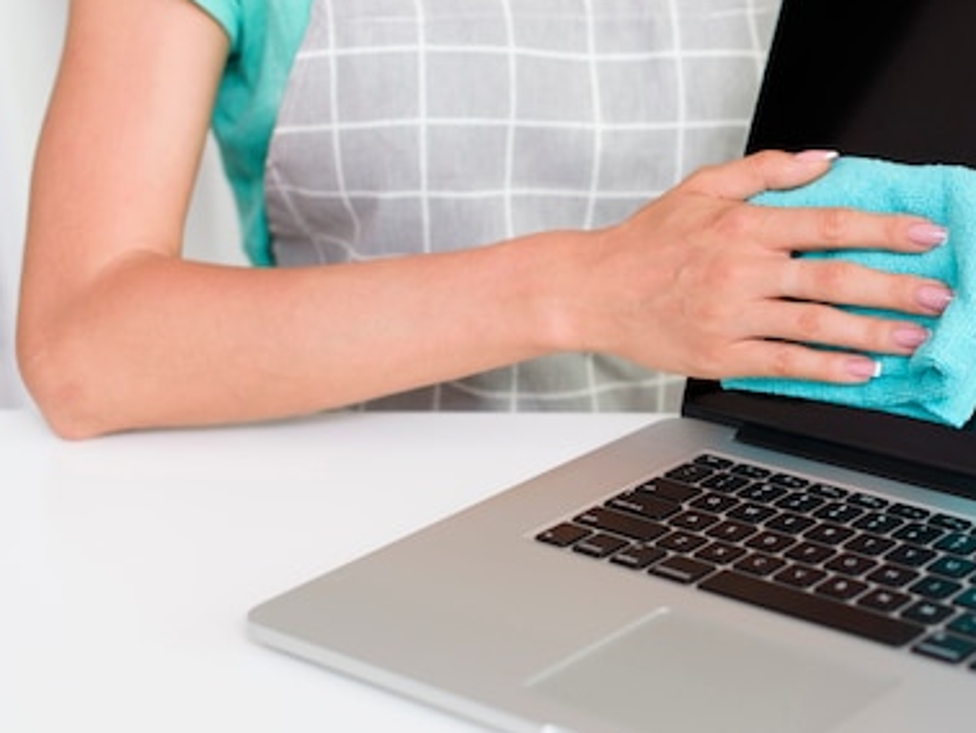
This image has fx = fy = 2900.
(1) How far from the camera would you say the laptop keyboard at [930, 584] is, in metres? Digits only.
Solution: 1.065
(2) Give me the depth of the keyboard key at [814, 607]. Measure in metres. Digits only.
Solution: 1.052
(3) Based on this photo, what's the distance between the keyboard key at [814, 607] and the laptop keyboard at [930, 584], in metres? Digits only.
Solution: 0.045
